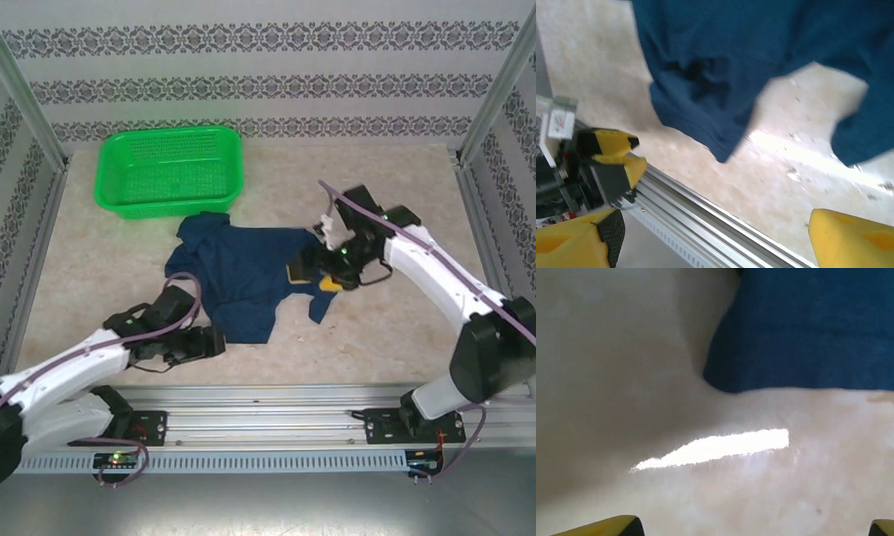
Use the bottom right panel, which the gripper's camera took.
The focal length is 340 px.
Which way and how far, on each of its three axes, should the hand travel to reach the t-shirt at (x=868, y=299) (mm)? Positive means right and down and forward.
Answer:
(45, -54, 70)
